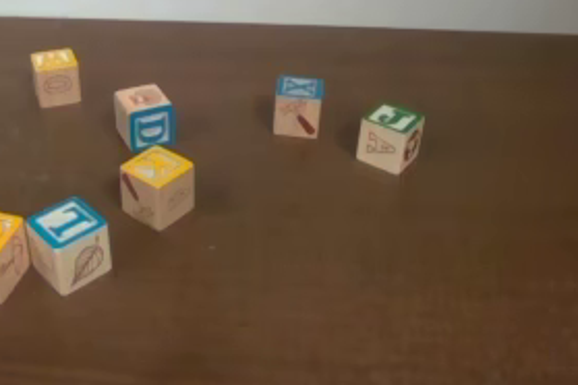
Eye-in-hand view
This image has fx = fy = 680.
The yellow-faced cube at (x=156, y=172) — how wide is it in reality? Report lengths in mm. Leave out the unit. 41
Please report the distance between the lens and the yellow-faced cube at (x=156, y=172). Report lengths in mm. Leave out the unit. 373
